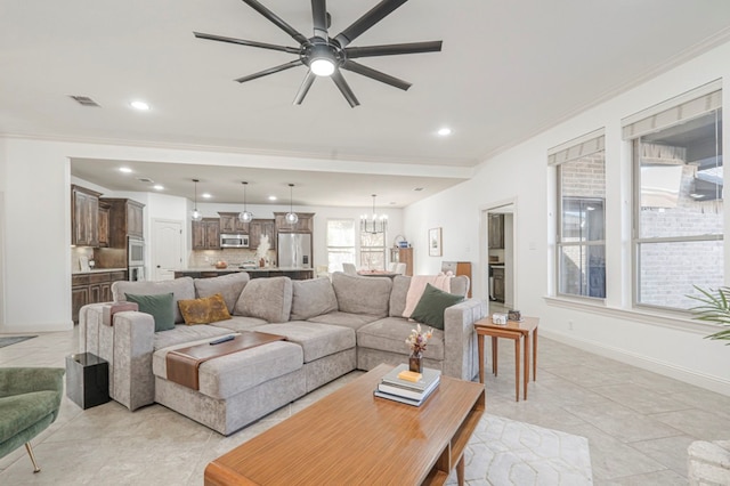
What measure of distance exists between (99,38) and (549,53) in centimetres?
377

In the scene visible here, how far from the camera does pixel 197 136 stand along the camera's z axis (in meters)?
4.87

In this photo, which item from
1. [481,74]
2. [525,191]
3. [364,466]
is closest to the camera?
[364,466]

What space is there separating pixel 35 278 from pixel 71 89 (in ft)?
10.1

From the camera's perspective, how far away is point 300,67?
3.15 meters

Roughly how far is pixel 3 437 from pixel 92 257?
696cm

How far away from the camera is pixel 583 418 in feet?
7.67

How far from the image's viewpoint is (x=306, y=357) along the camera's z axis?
8.71 ft

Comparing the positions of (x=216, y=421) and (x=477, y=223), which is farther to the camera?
(x=477, y=223)

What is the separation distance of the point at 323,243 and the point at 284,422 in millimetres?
8655

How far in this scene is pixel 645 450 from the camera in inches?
77.2

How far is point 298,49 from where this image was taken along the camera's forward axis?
2350mm

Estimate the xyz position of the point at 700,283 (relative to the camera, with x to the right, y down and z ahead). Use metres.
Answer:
(3.03, 0.37, 2.96)

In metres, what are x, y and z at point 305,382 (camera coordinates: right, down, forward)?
(-0.49, 1.14, 2.67)

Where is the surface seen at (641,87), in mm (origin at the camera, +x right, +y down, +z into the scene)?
(2814, -1584, 3338)

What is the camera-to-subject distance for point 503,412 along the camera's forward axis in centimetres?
242

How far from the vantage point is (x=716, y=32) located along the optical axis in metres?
2.64

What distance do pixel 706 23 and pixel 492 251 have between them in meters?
5.97

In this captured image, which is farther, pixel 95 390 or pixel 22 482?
pixel 95 390

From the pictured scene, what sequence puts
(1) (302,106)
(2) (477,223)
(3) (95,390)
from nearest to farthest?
(3) (95,390), (1) (302,106), (2) (477,223)

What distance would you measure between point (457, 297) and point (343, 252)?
7.29 metres

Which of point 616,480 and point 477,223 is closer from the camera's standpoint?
point 616,480

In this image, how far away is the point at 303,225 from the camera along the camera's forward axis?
9.40 metres
